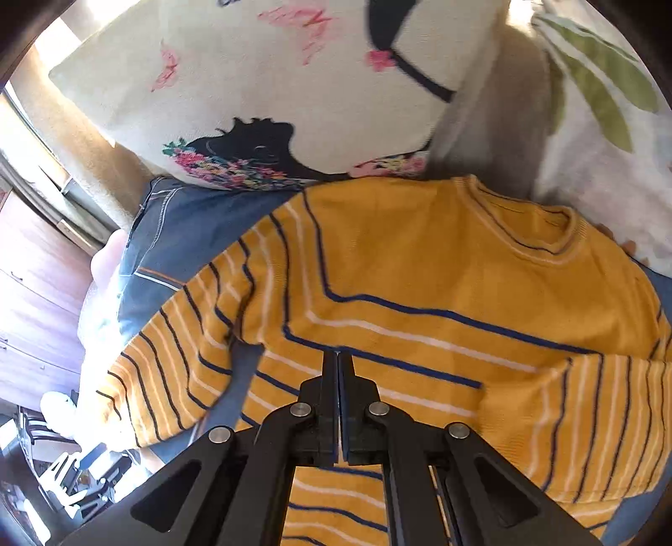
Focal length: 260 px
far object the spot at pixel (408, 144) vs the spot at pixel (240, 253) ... The spot at pixel (240, 253).
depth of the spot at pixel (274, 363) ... 19 centimeters.
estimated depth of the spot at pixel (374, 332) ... 17 centimeters.
